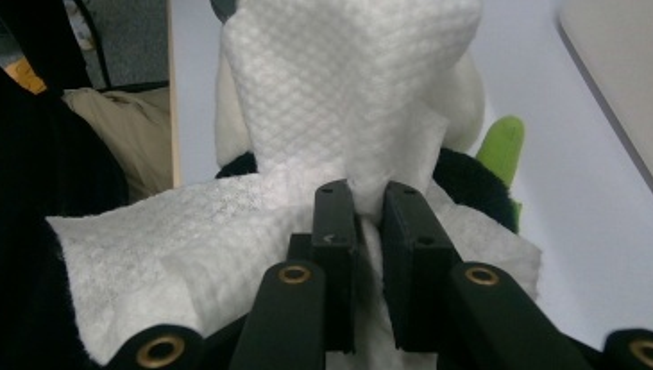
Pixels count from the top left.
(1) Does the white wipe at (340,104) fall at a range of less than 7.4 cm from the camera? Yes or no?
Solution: no
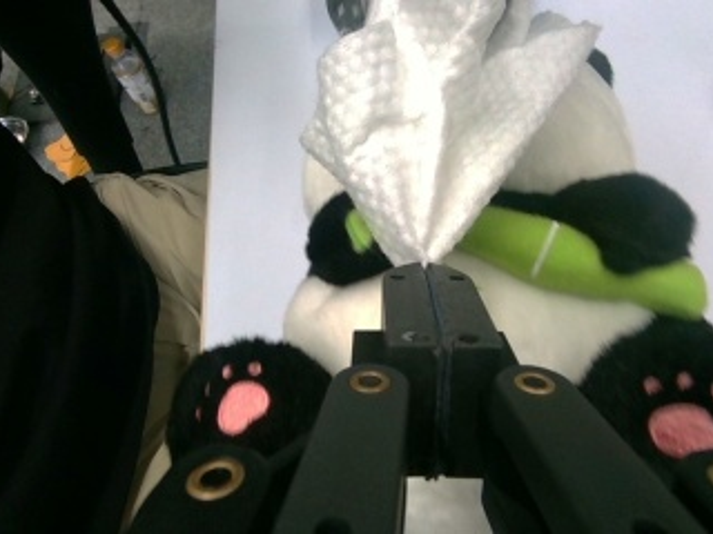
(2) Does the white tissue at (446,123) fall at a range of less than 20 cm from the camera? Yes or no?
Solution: yes
